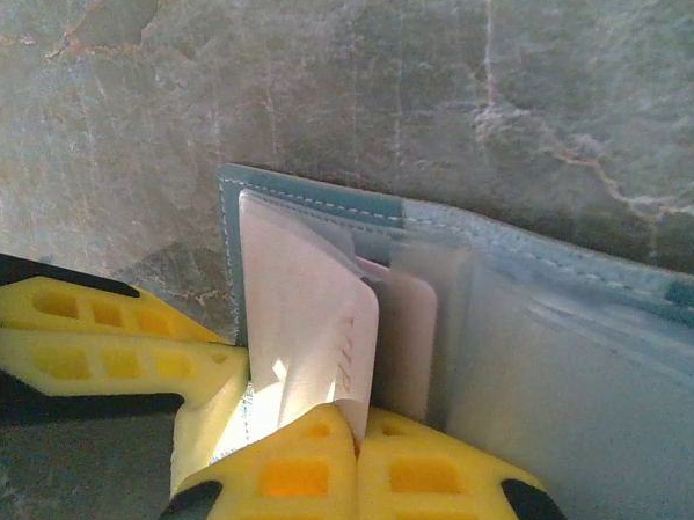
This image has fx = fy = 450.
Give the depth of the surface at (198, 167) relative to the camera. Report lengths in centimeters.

12.5 cm.

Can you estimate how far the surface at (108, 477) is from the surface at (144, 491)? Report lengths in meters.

0.011 m.

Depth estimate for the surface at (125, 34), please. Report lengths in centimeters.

13.0 cm.

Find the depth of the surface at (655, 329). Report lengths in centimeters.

6.0 cm.

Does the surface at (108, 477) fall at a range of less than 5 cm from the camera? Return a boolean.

False

